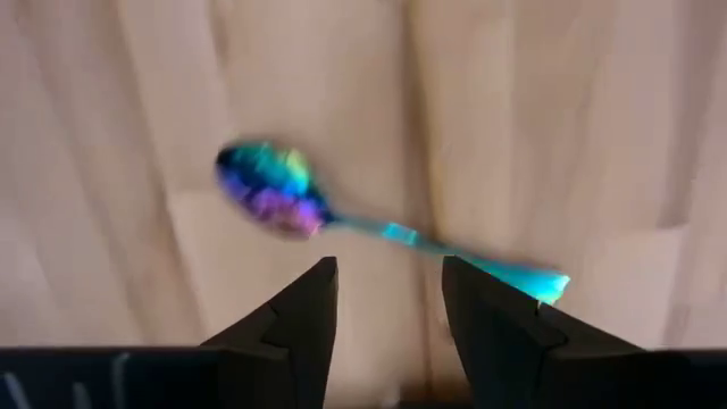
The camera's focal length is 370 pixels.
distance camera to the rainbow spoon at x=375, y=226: 19.8 cm
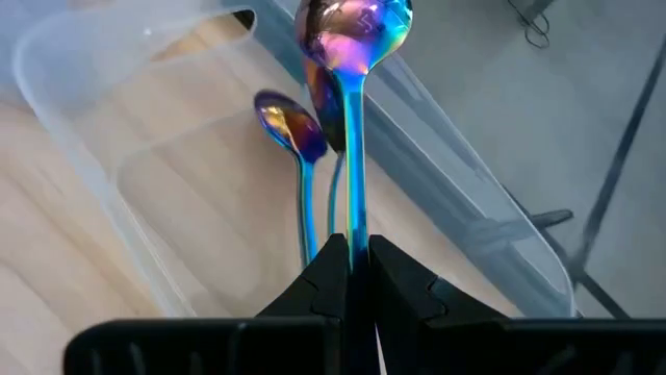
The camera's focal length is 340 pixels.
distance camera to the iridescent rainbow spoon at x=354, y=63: 11.8 cm
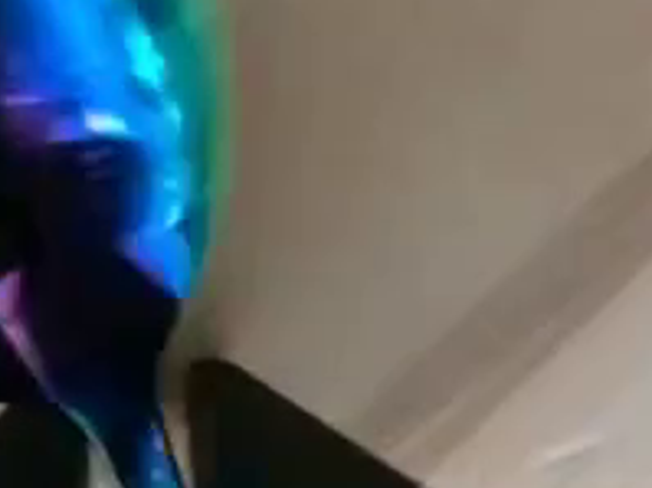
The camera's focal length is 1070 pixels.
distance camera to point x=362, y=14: 8.6 cm
